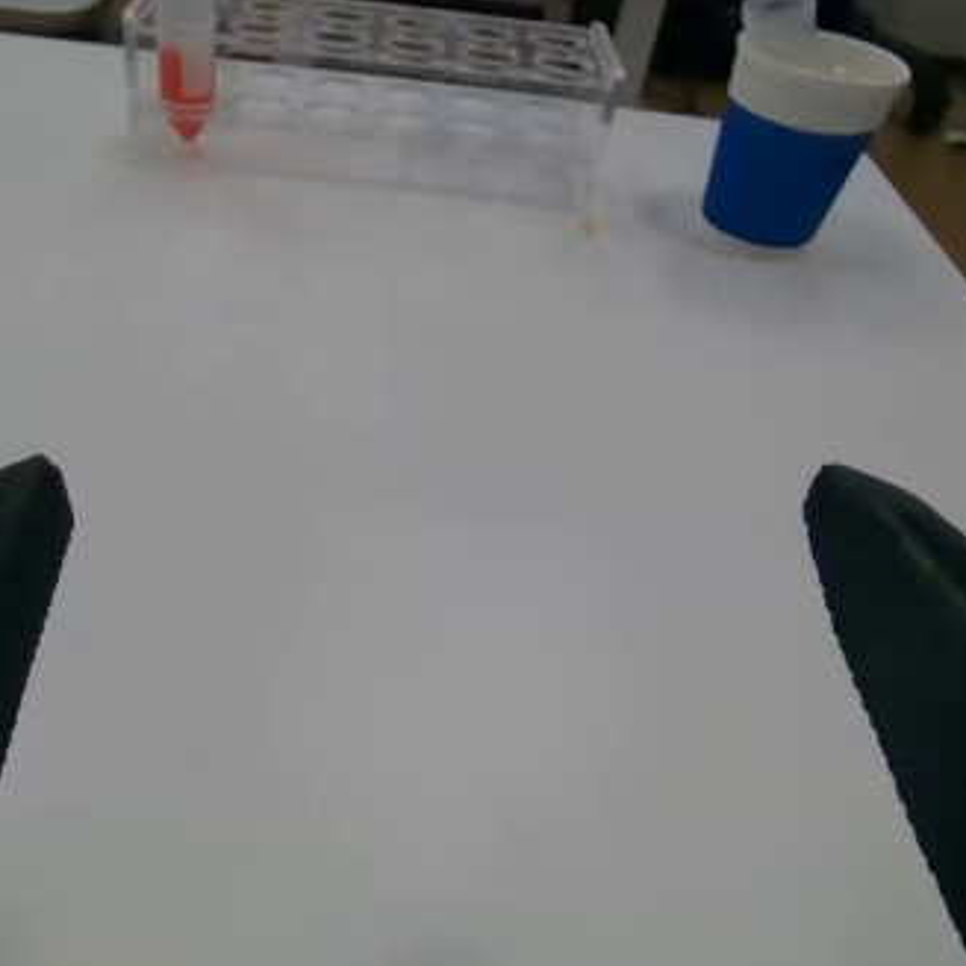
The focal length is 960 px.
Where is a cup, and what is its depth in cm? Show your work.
Location: (817, 86)
Edges: (723, 123), (858, 152)
Size in the image = √((858 − 723)² + (152 − 123)²) = 138 px
True size ≈ 6.3 cm
Depth = focal length × true size / size in the image = 960 × 6.3 / 138 = 43.8 cm
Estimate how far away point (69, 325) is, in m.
0.396
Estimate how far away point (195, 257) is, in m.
0.443
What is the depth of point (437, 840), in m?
0.246
